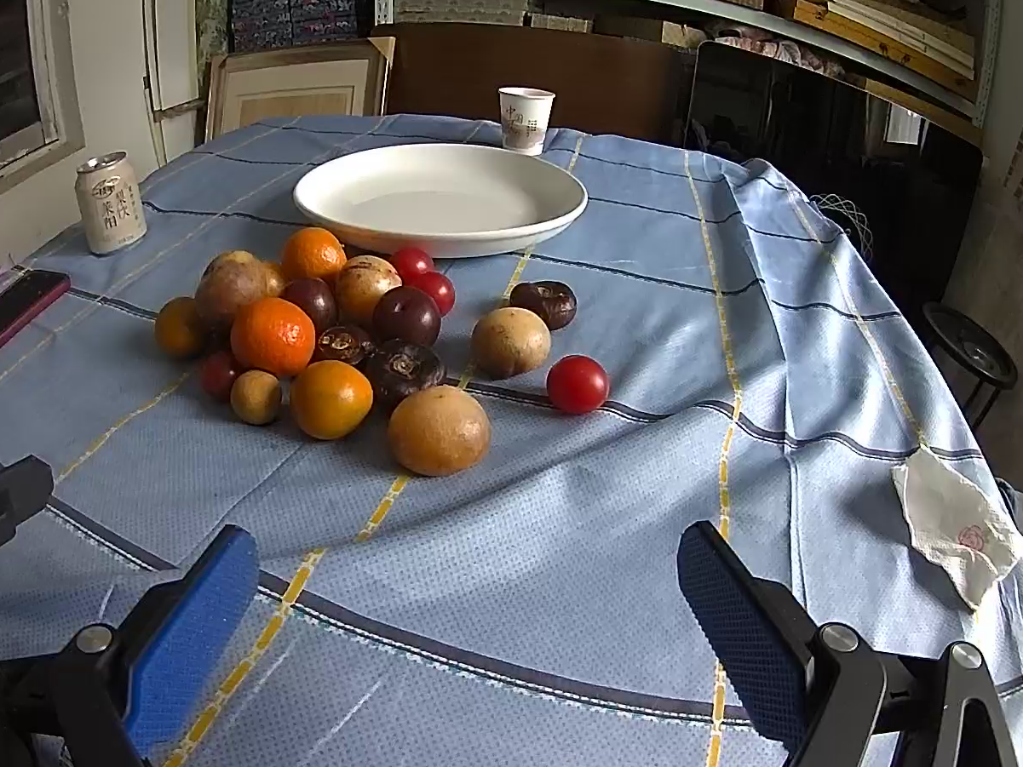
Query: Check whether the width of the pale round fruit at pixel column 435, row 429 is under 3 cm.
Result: No
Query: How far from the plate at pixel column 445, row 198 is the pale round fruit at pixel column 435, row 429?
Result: 32.6 cm
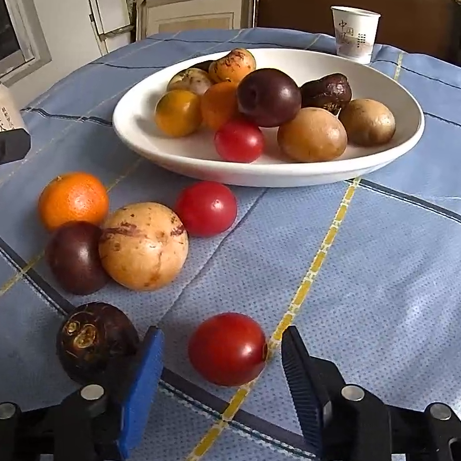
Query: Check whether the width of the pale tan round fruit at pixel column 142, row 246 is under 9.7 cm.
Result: Yes
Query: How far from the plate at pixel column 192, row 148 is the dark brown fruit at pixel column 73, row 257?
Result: 12.2 cm
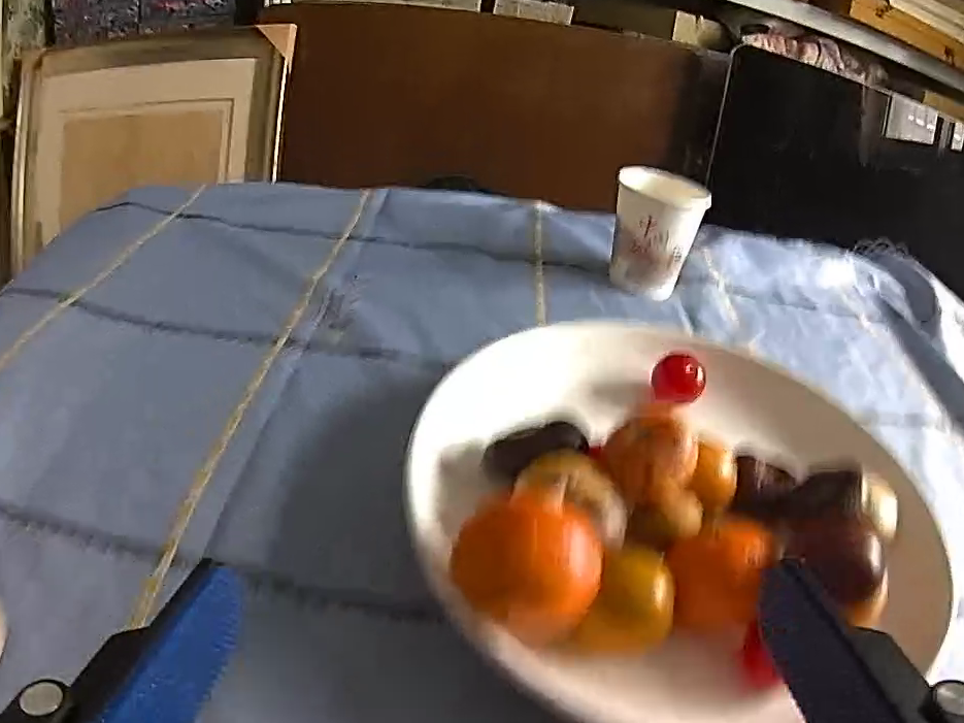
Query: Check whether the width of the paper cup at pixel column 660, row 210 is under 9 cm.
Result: Yes
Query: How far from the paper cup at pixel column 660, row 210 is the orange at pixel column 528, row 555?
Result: 32.5 cm
